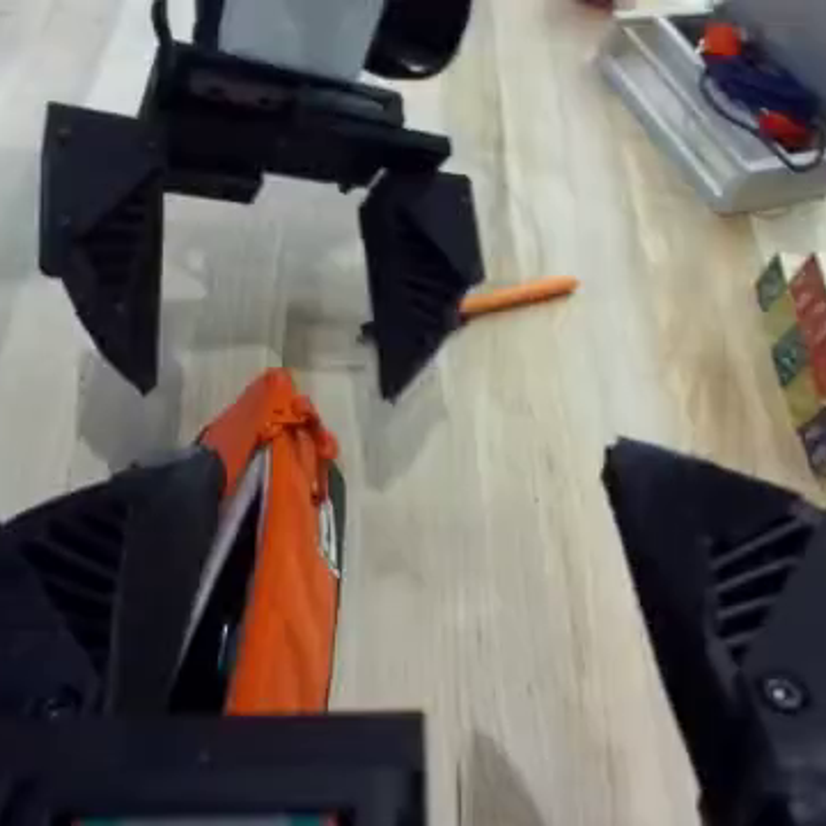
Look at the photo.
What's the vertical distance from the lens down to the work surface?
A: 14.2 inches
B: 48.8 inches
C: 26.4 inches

A

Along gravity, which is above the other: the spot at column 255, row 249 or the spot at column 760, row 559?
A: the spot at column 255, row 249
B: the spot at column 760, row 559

B

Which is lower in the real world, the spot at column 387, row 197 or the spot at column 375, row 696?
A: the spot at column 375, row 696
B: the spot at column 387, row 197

A

